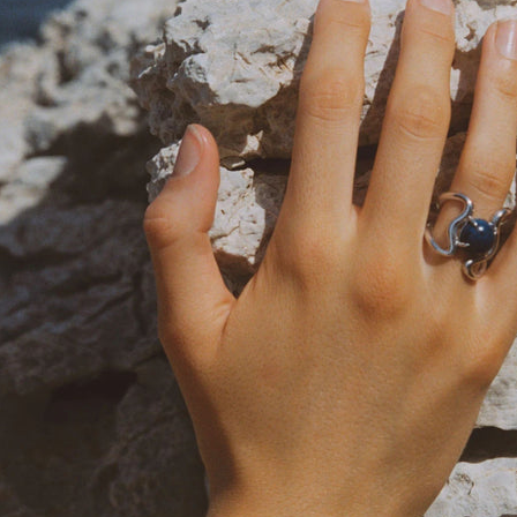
Looking at the silver ring, how wide is it? I need it in millimeters.
It measures about 26 mm.
